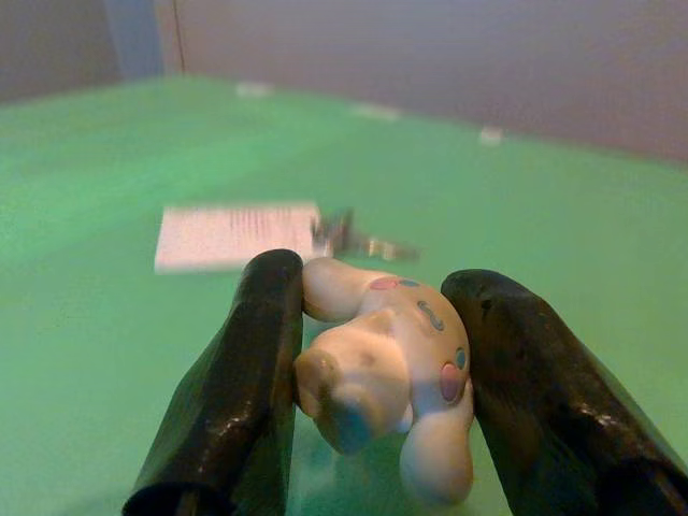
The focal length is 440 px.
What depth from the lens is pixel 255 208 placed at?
9.22 inches

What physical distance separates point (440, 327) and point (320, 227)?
5.79 inches

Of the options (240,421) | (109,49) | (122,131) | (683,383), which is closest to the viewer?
(240,421)

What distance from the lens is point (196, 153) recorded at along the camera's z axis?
301mm

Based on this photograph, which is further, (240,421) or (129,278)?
(129,278)

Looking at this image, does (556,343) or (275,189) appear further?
(275,189)

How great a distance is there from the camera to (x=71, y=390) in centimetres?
12.8

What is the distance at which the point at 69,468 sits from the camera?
0.357 ft

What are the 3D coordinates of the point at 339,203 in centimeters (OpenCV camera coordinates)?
(-0.2, -2.9, 24.6)

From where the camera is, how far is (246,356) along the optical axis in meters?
0.062

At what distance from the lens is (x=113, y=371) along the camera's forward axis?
135 millimetres

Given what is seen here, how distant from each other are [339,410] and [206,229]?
0.162 metres

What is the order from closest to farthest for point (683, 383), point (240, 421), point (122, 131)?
point (240, 421) → point (683, 383) → point (122, 131)

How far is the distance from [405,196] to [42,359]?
19.5cm

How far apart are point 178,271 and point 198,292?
0.061ft

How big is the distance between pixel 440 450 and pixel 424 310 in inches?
0.95

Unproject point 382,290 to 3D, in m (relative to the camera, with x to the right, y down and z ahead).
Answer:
(0.008, 0.007, 0.086)

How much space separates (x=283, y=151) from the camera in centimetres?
31.8

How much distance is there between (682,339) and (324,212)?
0.546 ft

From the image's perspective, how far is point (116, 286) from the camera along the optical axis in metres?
0.172

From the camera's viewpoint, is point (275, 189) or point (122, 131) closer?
point (275, 189)

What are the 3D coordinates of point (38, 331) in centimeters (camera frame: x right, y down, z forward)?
(-10.4, 2.6, 14.8)

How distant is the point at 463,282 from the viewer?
3.40 inches
